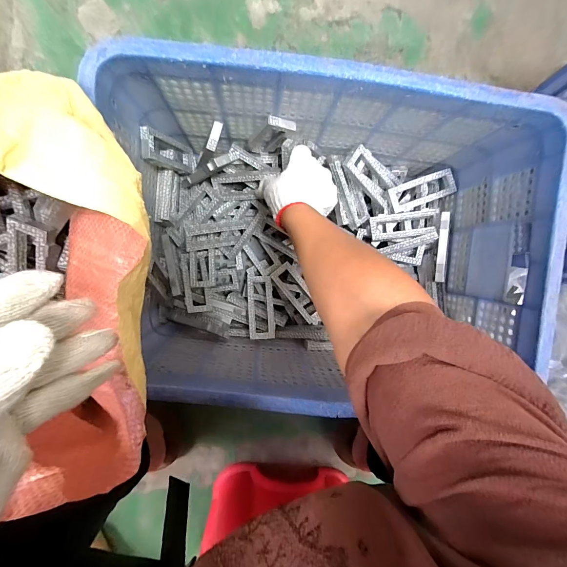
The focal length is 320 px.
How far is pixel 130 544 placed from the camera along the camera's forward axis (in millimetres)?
606

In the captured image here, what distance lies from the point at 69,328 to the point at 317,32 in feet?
2.156

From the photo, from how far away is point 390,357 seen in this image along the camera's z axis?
20.2 cm

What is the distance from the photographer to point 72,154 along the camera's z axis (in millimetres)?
206

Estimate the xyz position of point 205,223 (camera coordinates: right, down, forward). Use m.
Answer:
(-0.128, -0.099, 0.524)

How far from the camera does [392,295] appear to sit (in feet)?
0.794

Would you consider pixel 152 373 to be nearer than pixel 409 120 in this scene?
Yes

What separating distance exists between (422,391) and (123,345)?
0.187 metres

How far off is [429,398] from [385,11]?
70.4 cm

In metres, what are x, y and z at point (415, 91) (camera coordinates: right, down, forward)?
(0.138, -0.200, 0.331)

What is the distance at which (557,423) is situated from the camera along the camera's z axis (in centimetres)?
17.9

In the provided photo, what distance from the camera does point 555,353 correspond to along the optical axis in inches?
18.09

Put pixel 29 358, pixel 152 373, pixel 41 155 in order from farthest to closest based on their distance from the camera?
pixel 152 373
pixel 41 155
pixel 29 358

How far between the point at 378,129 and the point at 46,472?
1.659ft

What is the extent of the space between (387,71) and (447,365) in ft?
0.966

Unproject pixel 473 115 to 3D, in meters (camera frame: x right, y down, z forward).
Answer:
(0.217, -0.191, 0.362)

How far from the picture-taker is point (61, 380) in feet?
0.616

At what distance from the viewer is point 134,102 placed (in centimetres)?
38.3

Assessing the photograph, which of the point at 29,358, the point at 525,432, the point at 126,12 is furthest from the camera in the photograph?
the point at 126,12

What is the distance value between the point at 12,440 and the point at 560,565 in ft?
0.797

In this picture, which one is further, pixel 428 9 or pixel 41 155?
pixel 428 9

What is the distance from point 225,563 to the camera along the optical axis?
187 millimetres

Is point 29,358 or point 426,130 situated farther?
point 426,130
